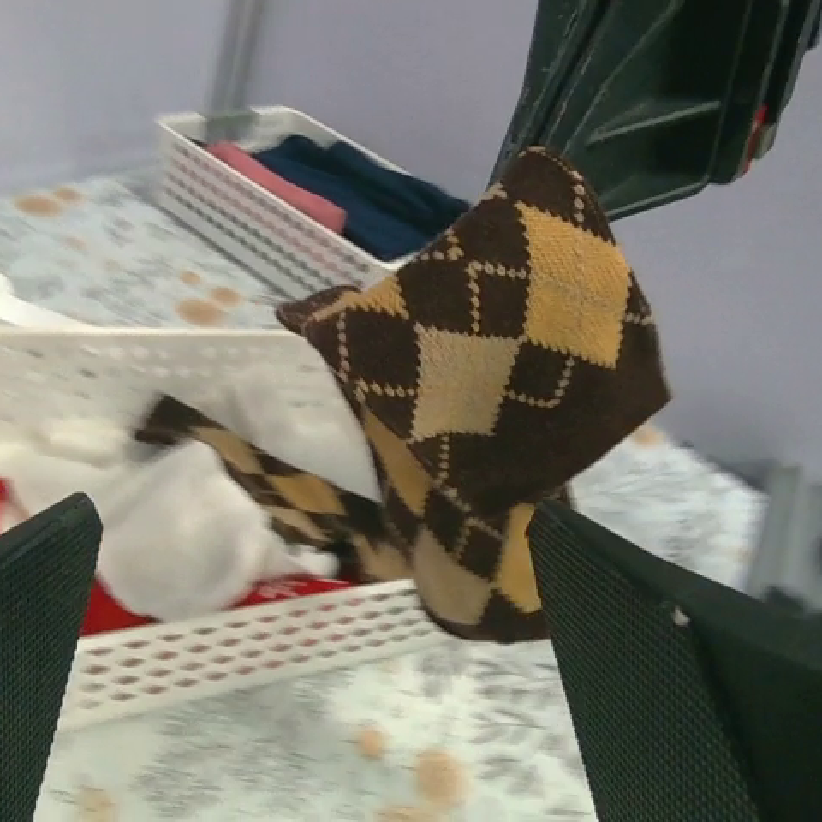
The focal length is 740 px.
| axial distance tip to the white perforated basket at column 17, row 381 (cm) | 21 |
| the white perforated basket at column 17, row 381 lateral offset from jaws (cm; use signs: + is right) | -18 |
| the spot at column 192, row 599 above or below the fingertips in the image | below |
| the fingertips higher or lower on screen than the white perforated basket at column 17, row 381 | lower |
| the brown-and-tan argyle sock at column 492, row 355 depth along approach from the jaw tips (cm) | 5 |
